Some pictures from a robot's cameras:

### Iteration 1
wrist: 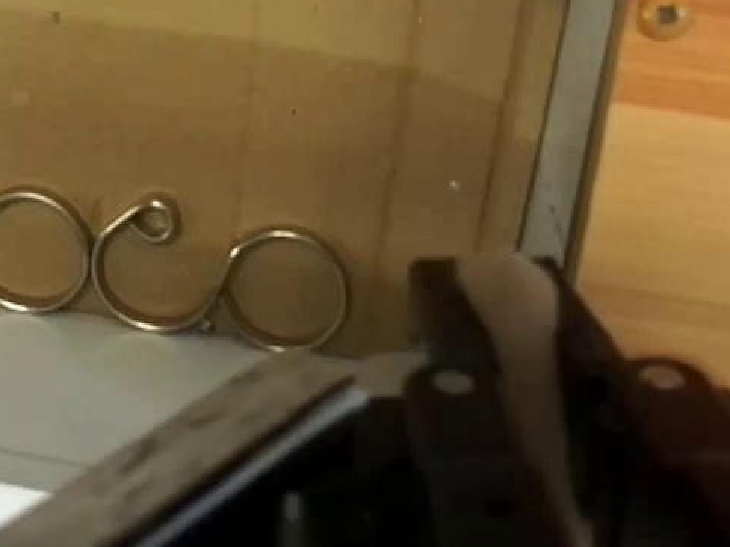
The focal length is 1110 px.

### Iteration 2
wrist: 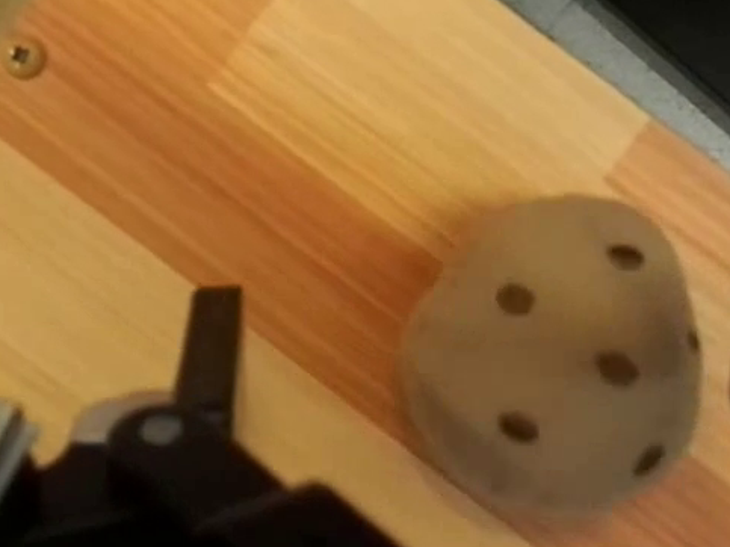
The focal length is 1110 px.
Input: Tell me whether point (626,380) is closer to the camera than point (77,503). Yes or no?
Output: no
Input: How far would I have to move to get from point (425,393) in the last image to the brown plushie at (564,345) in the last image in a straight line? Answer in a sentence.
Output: They're about 27 millimetres apart.
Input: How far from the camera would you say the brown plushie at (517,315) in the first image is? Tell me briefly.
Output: Roughly 150 millimetres.
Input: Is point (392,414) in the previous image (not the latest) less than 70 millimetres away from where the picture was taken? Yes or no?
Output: no
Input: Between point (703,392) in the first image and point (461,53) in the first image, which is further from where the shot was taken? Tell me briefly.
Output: Looks like point (461,53) in the first image.
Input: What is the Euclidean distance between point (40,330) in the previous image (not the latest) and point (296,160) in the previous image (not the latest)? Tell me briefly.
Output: About 84 millimetres.
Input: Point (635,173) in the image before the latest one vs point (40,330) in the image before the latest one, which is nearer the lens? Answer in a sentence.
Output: The closer one is point (635,173) in the image before the latest one.
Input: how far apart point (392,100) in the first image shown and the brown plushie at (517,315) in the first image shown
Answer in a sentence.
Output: It comes to 144 millimetres.
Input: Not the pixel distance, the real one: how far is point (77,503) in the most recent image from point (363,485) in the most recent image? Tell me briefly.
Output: Best guess: 102 millimetres.
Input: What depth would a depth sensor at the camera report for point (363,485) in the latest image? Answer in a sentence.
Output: It's 211 millimetres away.
